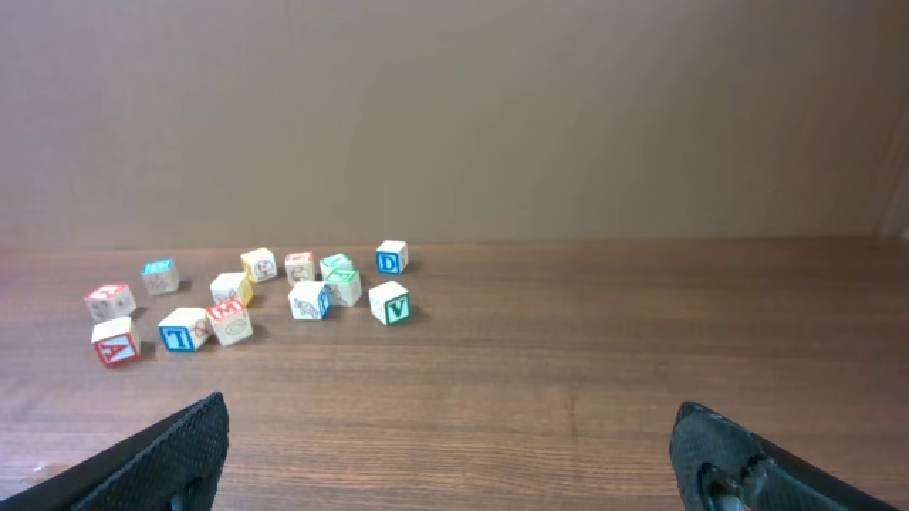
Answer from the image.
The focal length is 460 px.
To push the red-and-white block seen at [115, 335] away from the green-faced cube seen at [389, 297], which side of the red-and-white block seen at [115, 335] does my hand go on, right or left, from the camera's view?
right

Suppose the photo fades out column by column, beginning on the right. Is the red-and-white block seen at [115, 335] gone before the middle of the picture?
no

